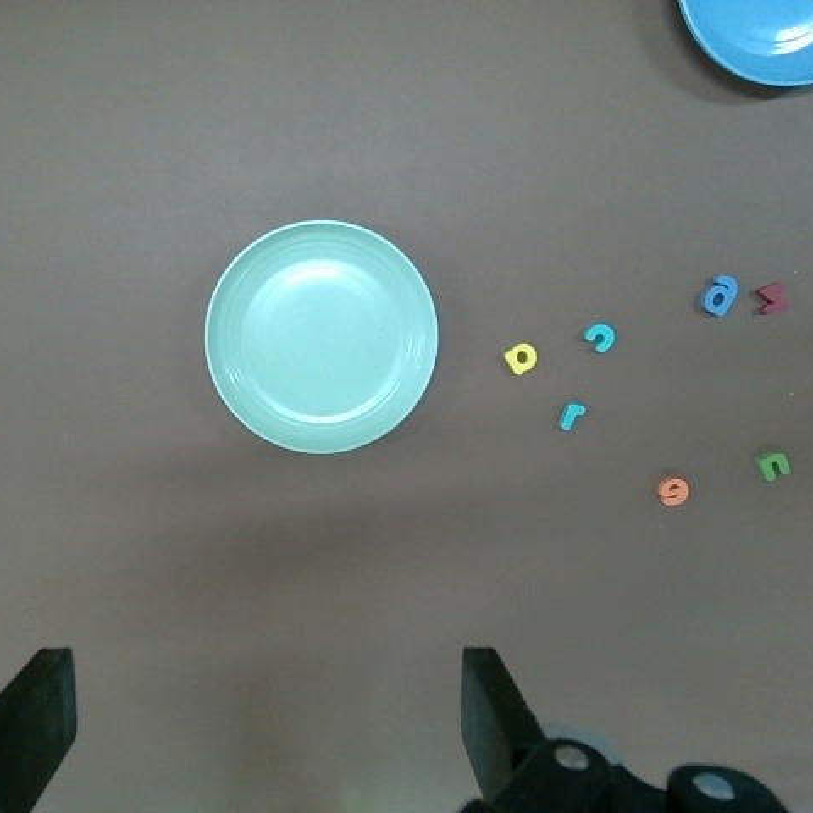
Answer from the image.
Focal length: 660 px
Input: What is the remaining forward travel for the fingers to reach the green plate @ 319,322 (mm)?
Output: 419
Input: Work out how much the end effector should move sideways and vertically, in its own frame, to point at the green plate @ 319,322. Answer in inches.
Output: right by 0.6 / up by 4.1
